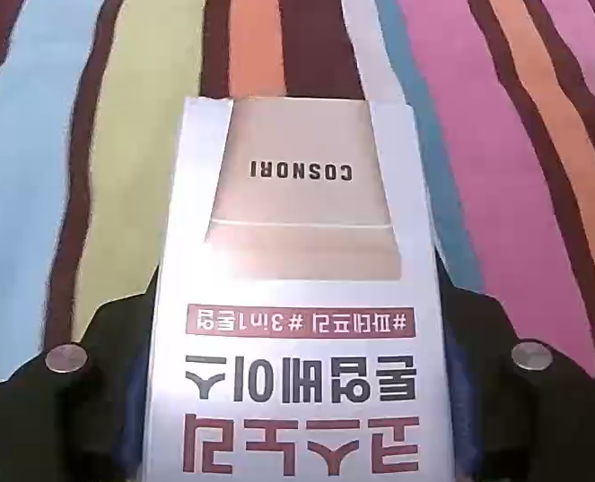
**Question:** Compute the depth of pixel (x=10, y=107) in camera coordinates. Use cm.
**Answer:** It's 14.3 centimeters away.

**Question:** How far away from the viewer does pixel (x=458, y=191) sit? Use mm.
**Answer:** It's roughly 145 millimeters from the lens.

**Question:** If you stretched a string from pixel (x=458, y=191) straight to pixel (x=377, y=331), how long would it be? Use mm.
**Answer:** About 76 millimeters apart.

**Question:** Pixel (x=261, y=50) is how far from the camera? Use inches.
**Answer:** The depth is 6.3 inches.

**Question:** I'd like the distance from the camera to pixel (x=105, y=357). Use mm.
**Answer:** 83 millimeters, roughly.

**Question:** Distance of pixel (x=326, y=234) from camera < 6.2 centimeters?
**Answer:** no

